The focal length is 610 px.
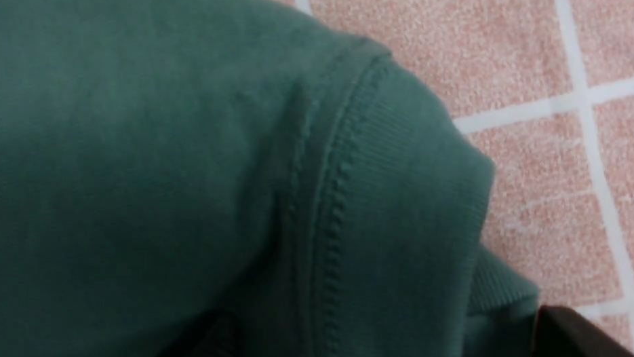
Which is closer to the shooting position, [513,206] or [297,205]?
[297,205]

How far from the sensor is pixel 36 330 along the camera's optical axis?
0.11m

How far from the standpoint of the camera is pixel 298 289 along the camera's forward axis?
9.4cm

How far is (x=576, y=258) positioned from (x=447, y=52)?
0.05m

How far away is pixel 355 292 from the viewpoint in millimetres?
91

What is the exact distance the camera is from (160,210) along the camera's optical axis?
102mm

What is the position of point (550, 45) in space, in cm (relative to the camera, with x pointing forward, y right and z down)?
(11.3, 4.4, -2.5)

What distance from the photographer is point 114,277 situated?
0.348ft

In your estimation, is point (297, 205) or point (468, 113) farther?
point (468, 113)

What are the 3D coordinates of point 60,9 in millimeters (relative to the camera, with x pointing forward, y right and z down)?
(108, -42, -28)

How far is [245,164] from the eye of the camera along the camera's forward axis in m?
0.10

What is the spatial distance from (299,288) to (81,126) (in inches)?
1.74

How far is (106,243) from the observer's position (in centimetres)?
10.5

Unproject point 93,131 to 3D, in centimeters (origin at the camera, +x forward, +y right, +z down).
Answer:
(10.3, -3.6, -0.8)

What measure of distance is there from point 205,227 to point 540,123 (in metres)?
0.06

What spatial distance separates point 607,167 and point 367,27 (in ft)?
0.17

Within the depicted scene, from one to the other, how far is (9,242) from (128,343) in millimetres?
25

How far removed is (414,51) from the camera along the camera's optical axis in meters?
0.12

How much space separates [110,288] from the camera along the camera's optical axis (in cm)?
10.6

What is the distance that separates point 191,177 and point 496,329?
0.192 feet
